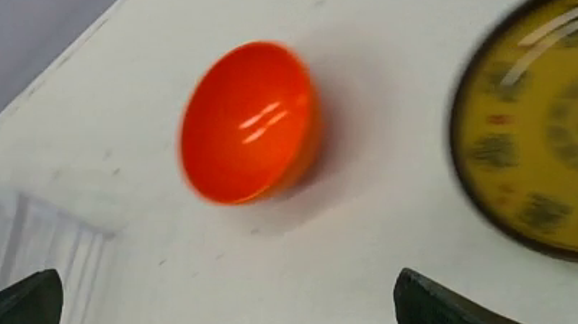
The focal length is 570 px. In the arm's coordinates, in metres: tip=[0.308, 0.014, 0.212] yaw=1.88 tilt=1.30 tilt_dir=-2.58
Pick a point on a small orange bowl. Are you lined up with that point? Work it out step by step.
Small orange bowl: pixel (251, 121)
Where the gripper would land if lowered vertically: (487, 322)
Gap right in the image ≈ -0.131 m
Gap up in the image ≈ 0.145 m
Image right, in the arm's axes = (cos(yaw), sin(yaw)) = (cos(1.88), sin(1.88)) = (-0.304, 0.953)
Image up, in the arm's axes = (-sin(yaw), cos(yaw)) = (-0.953, -0.304)
Move = gap right × image right + gap up × image up = -0.131 × (-0.304, 0.953) + 0.145 × (-0.953, -0.304) = (-0.098, -0.169) m
New position = tip + move = (0.308, 0.014) + (-0.098, -0.169) = (0.210, -0.155) m
Distance to move = √((-0.098)² + (-0.169)²) = 0.195 m
Lined up (within 0.02 m)? 0.195 ≥ 0.02, so no
